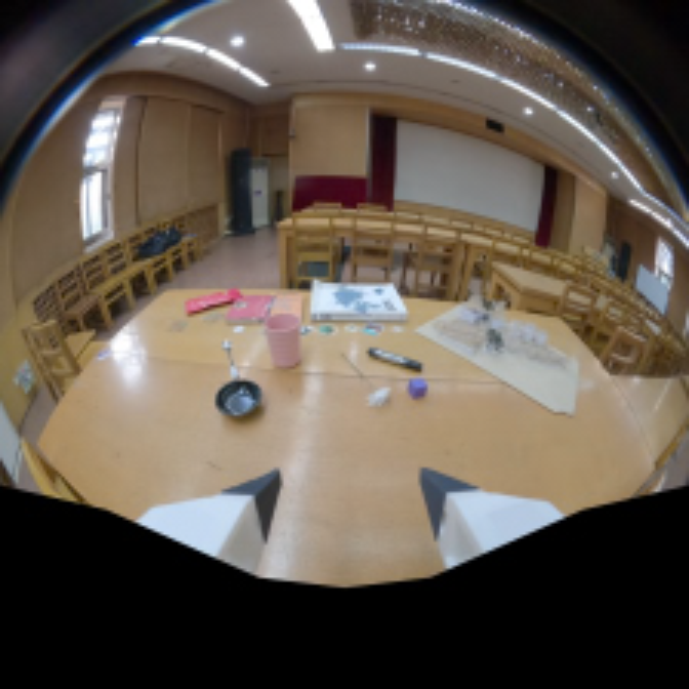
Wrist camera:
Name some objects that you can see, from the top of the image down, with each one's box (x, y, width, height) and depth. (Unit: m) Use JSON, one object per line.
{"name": "wooden chair", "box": [351, 215, 43, 68], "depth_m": 2.452}
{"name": "wooden chair", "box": [292, 218, 49, 71], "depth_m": 2.600}
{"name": "wooden chair", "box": [400, 225, 61, 73], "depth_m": 2.643}
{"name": "black bag", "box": [166, 228, 15, 21], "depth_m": 3.111}
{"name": "black bag", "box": [135, 231, 31, 27], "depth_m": 2.776}
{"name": "red packet", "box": [185, 289, 58, 28], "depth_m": 0.881}
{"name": "pink cup", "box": [265, 314, 36, 55], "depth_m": 0.534}
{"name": "purple cube", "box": [409, 378, 19, 22], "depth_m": 0.519}

